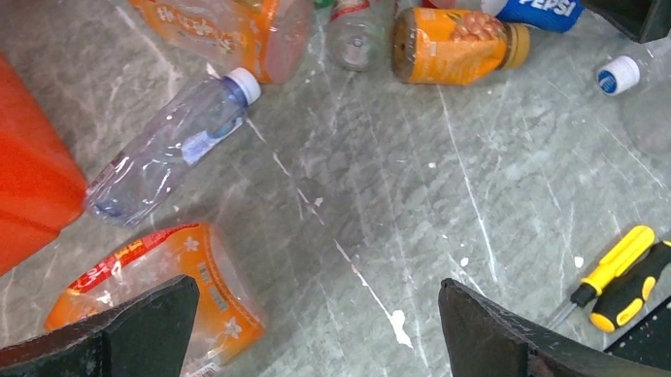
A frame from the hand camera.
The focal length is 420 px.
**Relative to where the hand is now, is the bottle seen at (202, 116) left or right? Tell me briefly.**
Left.

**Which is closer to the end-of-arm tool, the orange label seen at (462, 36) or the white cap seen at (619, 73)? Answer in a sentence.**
The orange label, it's closer.

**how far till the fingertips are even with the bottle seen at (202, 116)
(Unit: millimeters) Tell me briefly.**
Close to 218 millimeters.

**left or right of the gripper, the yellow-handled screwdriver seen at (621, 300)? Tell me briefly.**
Right, as far as I can tell.

